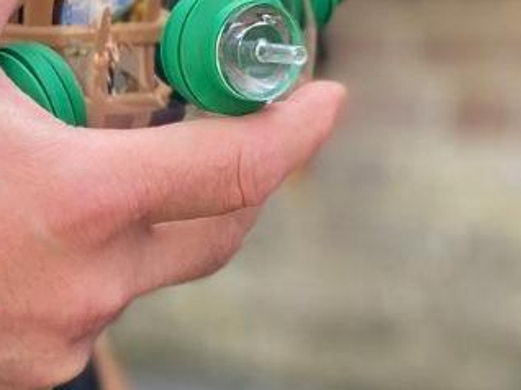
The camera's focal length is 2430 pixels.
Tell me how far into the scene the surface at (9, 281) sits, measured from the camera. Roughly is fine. approximately 64 centimetres
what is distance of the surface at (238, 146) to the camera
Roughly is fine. approximately 66 centimetres
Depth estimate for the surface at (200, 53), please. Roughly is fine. approximately 67 centimetres
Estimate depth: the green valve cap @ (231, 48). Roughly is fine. approximately 67 centimetres
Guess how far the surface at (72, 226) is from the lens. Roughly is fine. approximately 64 centimetres
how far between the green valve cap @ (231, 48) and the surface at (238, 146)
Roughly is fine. approximately 3 centimetres
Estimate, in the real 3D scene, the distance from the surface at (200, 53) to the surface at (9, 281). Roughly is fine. approximately 8 centimetres
